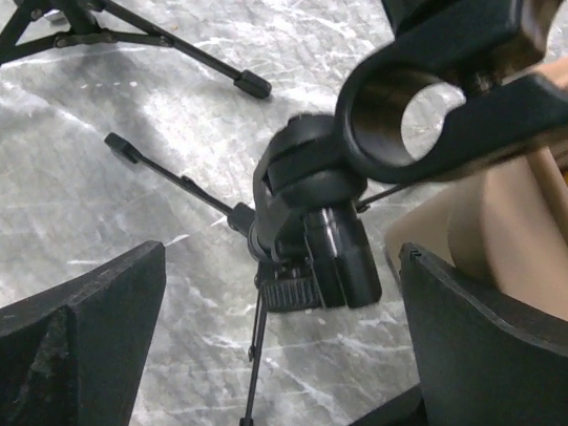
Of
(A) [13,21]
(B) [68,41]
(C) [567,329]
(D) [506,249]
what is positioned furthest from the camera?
(B) [68,41]

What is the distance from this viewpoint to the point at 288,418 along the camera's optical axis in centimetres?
25.6

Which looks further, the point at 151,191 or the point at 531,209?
the point at 151,191

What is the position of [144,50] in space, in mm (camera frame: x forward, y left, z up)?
(286, 88, 103)

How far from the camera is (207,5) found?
29.4cm

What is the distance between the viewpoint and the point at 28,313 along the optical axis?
88 millimetres

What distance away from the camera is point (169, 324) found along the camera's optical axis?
260 mm

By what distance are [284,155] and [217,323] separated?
0.199 meters

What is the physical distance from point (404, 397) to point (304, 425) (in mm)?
137

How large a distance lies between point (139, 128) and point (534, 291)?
0.239m

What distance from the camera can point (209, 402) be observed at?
10.04 inches

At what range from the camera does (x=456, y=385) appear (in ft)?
0.315

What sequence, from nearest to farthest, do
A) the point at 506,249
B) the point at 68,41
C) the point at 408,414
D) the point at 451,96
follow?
the point at 506,249
the point at 408,414
the point at 68,41
the point at 451,96

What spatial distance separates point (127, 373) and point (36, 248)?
17.4 cm

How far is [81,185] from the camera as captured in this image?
26.9cm

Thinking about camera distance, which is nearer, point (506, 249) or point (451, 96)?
point (506, 249)

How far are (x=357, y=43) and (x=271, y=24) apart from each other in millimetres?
58

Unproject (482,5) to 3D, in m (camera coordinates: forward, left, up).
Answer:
(0.056, -0.025, 0.027)

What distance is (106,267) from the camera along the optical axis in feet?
0.392

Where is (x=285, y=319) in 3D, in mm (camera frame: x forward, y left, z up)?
(265, -1, -61)

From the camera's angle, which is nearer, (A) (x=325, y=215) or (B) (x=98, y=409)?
(A) (x=325, y=215)

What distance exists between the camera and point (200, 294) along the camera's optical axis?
0.866 ft

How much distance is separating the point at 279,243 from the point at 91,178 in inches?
7.94
